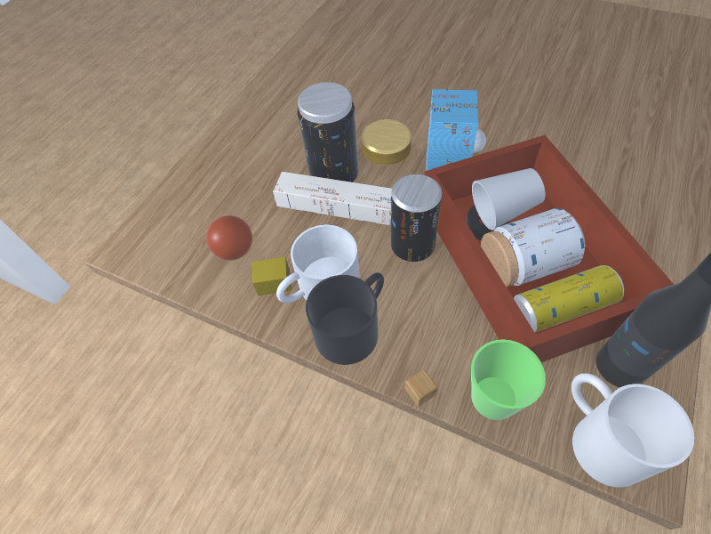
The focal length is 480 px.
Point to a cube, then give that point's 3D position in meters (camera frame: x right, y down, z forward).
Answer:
[420,387], at (0.078, 0.145, 0.582)

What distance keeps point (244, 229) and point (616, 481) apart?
1.821ft

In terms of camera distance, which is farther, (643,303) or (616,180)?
(616,180)

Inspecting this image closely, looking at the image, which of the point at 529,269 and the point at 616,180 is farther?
the point at 616,180

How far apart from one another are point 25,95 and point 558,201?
8.154 ft

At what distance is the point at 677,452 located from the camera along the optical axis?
1.568ft

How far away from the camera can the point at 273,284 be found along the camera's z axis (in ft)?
2.232

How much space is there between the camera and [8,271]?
1.480 m

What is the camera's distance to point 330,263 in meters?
0.719

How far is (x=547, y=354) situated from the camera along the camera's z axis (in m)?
0.601

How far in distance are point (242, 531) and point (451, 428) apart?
85.7 centimetres

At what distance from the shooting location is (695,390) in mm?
590

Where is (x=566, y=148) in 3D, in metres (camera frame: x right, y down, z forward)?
(0.361, -0.203, 0.828)

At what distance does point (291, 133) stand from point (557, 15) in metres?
0.652

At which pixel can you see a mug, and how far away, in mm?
[635, 429], 559 mm

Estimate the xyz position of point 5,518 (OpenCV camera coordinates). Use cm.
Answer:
(-90.1, 64.7, 124.8)

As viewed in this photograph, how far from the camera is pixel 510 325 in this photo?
1.940ft

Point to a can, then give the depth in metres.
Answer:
(571, 297), 0.608 metres

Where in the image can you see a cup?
(507, 196)

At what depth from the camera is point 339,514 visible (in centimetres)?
120.8

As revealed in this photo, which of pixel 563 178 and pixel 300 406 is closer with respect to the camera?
pixel 563 178
